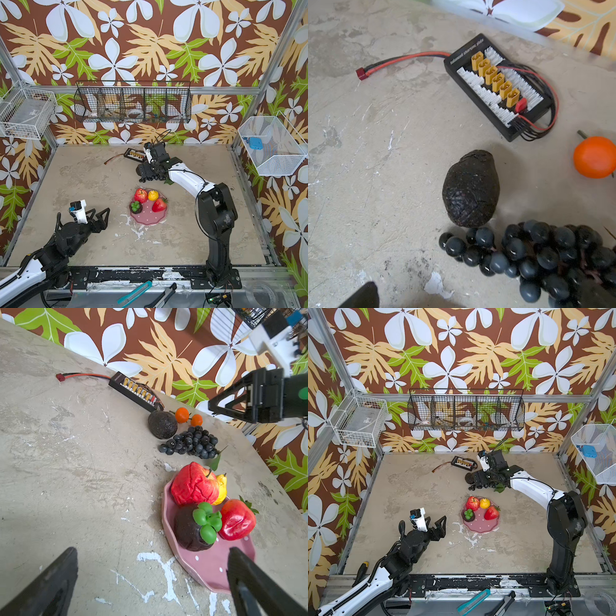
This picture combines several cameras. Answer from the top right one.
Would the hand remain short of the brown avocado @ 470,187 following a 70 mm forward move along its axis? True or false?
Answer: True.
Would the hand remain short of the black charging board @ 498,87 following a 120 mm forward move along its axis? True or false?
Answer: True.
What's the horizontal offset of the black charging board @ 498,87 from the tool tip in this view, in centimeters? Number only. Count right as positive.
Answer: 2.4
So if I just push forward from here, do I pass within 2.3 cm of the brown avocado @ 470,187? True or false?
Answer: True.
